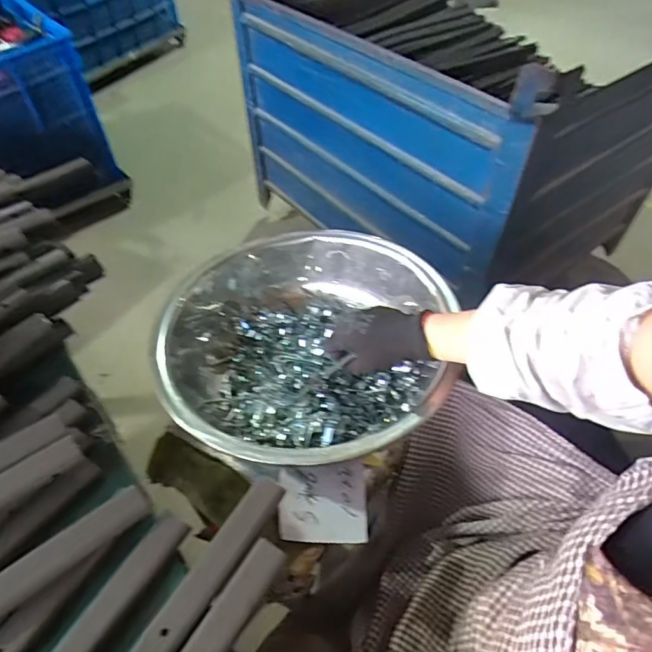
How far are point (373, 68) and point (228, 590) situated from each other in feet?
3.562

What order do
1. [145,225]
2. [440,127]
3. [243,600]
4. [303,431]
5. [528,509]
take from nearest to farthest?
1. [243,600]
2. [528,509]
3. [303,431]
4. [440,127]
5. [145,225]

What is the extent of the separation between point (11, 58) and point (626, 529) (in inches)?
72.49

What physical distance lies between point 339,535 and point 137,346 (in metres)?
1.117

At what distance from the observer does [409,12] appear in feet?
6.020

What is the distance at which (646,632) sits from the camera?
0.185 m

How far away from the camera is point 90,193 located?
77.35 inches

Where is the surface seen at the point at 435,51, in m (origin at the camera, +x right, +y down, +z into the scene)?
(0.360, -0.901, 1.625)

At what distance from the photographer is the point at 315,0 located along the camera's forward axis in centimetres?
174.2

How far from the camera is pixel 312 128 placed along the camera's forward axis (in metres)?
1.396

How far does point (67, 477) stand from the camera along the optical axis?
427 mm

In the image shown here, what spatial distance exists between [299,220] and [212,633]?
66.29 inches

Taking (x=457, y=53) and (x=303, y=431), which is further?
(x=457, y=53)

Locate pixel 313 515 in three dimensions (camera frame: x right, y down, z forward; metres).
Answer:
(-0.015, 0.219, 0.550)

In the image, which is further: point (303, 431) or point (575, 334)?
point (303, 431)

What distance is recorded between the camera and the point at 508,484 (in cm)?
55.3

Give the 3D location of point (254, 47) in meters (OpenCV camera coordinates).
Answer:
(-0.205, -0.799, 1.419)

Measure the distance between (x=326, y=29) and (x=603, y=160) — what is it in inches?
28.84

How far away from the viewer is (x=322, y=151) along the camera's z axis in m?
1.414

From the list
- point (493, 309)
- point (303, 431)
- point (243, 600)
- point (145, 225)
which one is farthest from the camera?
point (145, 225)

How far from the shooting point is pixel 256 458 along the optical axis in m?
0.486

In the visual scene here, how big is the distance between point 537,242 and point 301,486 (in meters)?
0.969

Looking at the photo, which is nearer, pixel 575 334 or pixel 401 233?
pixel 575 334
